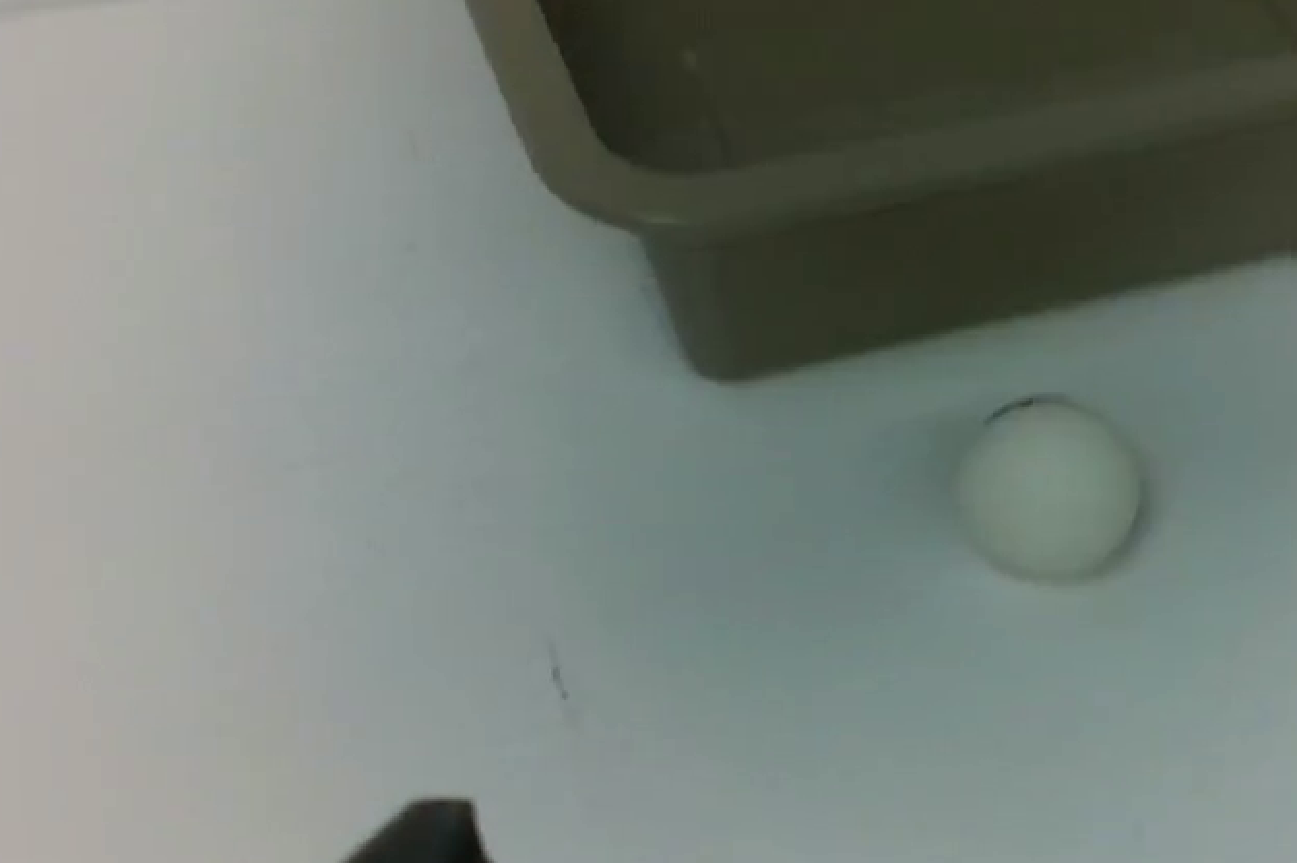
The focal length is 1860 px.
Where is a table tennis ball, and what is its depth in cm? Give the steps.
Position in the image: (1046, 469)
Edge pixels: (967, 451), (1129, 532)
Span in the image = sqrt((1129 - 967)^2 + (532 - 451)^2) = 181 px
Actual span: about 4.0 cm
Distance from the camera = focal length * actual span / span in the image = 1860 * 4.0 / 181 = 41.1 cm
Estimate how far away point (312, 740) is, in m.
0.372
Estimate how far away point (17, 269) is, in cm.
44.6
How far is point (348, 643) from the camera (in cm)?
38.7
